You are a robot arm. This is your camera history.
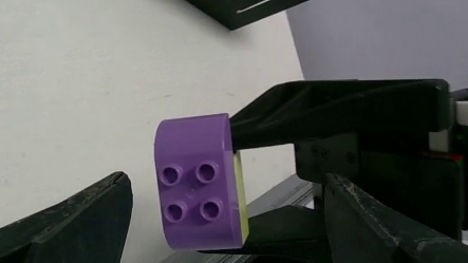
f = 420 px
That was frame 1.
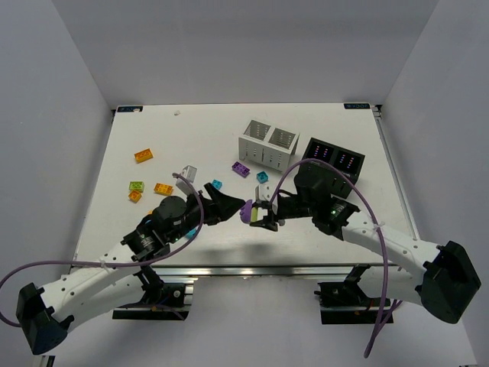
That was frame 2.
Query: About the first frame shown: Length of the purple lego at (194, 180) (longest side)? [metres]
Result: 0.060 meters or so.
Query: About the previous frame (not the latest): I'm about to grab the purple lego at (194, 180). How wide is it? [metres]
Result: Around 0.034 meters, I'd say.
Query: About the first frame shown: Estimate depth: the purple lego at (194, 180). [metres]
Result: It's about 0.181 meters away.
